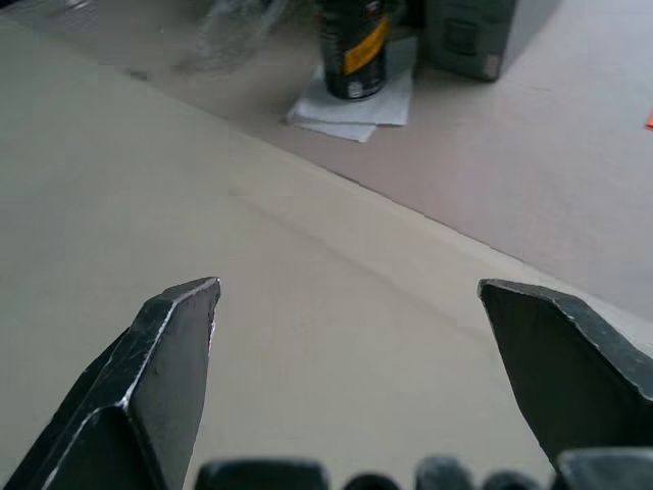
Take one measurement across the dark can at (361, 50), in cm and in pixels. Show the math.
Real span ~ 5.1 cm
Endpoints: (321, 50), (385, 50)
Span in pixels = 385 - 321 = 64 px
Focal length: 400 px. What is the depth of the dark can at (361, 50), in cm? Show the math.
Distance from the camera = focal length * real span / span in pixels = 400 * 5.1 / 64 = 31.9 cm
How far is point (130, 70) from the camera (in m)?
0.415
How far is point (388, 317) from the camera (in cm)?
23.4
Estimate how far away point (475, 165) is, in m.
0.291
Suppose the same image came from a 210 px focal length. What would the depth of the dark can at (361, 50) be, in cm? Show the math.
Distance from the camera = focal length * real span / span in pixels = 210 * 5.1 / 64 = 16.7 cm
